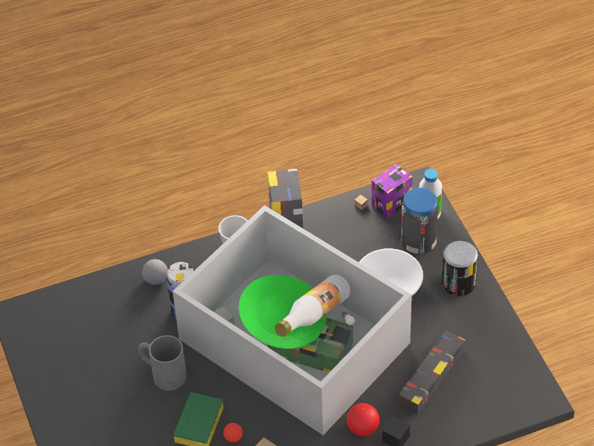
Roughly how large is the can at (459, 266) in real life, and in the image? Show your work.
Physical span ≈ 12.5 cm
Endpoints: (458, 296), (461, 241)
Apparent span = sqrt((461 - 458)^2 + (296 - 241)^2) = 55 px
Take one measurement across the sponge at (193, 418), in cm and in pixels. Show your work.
Physical span ≈ 7.9 cm
Endpoints: (181, 414), (215, 427)
Apparent span = sqrt((215 - 181)^2 + (427 - 414)^2) = 36 px
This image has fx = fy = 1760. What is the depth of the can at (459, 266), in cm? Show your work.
Distance = focal length * physical span / apparent span = 1760 * 12.5 / 55 = 400.0 cm
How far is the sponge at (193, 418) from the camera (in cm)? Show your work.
Distance = focal length * physical span / apparent span = 1760 * 7.9 / 36 = 386.2 cm
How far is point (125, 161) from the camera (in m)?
5.105
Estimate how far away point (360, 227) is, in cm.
399.9
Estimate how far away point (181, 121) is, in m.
5.201
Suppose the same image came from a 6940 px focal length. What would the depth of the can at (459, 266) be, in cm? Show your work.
Distance = focal length * physical span / apparent span = 6940 * 12.5 / 55 = 1577.3 cm
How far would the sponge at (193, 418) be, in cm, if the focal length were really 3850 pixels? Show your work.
Distance = focal length * physical span / apparent span = 3850 * 7.9 / 36 = 844.9 cm
